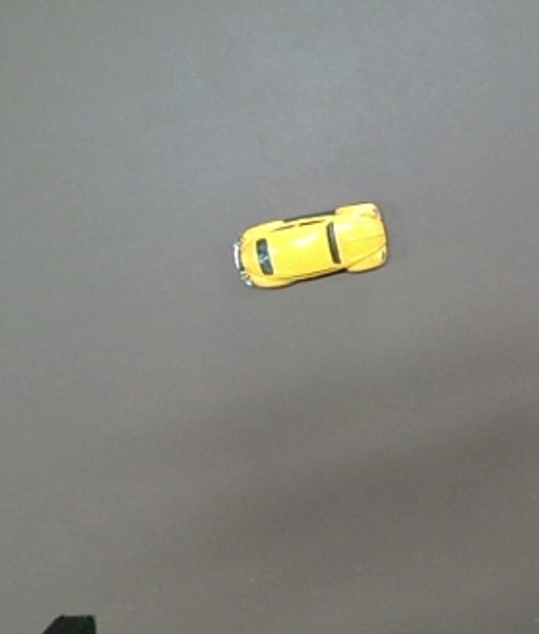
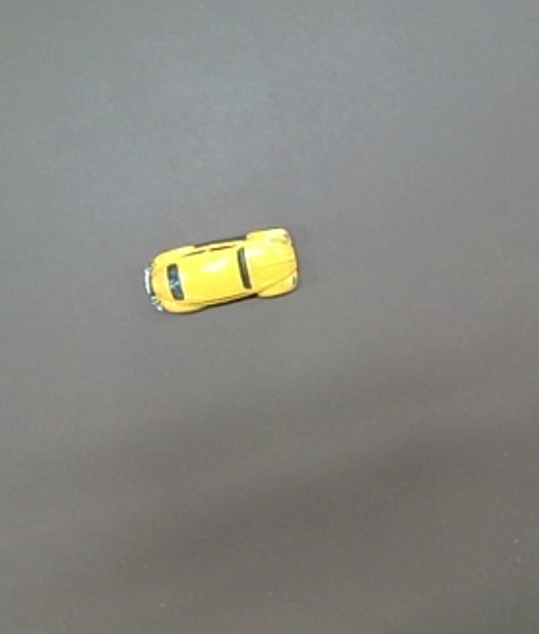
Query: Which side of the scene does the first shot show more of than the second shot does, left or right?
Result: left
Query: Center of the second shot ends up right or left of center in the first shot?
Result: right
